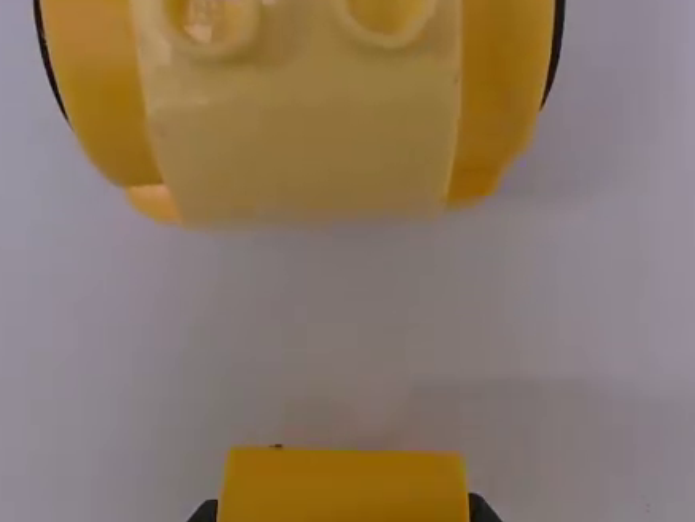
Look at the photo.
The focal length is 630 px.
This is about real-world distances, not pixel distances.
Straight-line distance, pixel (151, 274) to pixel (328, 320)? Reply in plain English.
Around 3.1 cm.

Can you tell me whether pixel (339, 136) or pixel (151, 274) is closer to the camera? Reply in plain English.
Closer: pixel (339, 136)

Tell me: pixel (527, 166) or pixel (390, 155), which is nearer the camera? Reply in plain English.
I'd say pixel (390, 155).

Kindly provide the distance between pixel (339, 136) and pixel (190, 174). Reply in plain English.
That's roughly 1.7 cm.

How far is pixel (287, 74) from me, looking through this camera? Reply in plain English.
Roughly 6.2 cm.

